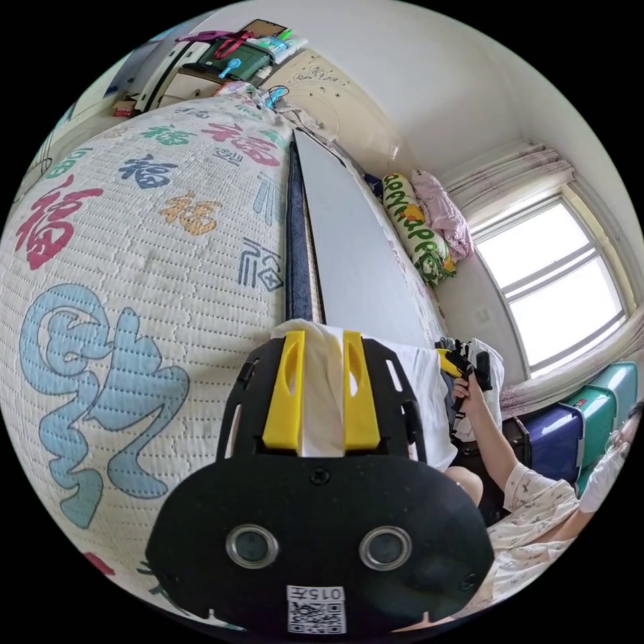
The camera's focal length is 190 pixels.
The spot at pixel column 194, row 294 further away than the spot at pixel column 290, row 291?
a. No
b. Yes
a
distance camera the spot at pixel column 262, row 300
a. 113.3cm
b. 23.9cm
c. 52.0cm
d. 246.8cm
b
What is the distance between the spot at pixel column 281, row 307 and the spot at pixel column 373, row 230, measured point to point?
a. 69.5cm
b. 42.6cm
a
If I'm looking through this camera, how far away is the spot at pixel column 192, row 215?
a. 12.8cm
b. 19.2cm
b
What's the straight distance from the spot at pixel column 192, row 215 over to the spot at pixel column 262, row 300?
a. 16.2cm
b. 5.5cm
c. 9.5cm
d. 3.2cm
a
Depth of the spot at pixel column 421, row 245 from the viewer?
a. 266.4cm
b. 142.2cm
b
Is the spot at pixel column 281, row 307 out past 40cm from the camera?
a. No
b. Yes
a
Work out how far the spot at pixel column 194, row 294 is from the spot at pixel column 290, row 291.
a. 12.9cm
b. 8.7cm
a
